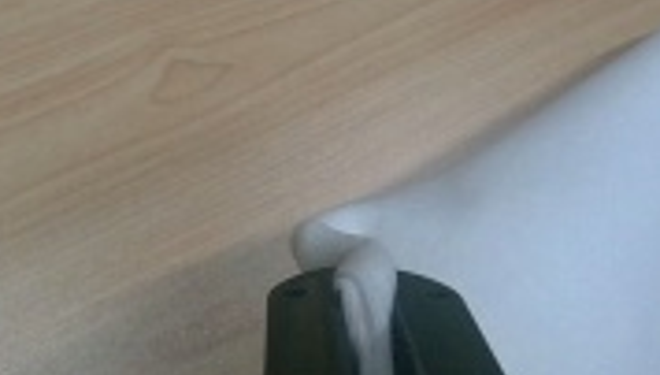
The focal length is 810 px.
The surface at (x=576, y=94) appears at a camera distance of 20.1 centimeters.
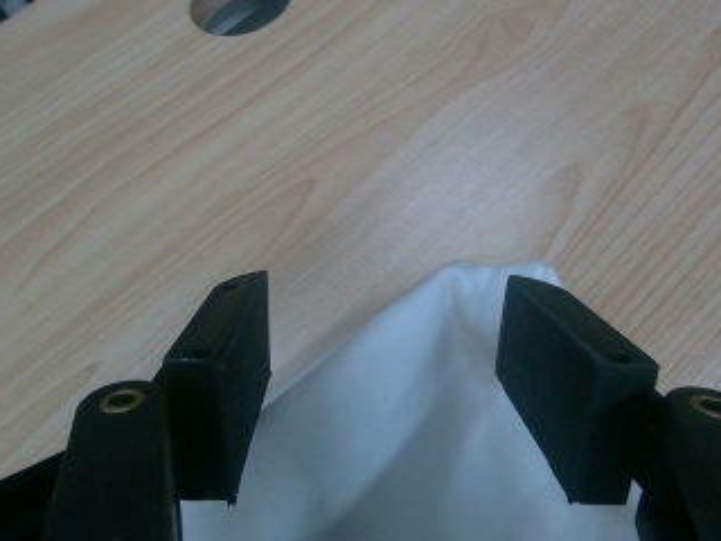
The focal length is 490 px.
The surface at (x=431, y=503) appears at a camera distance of 13.3 centimeters.
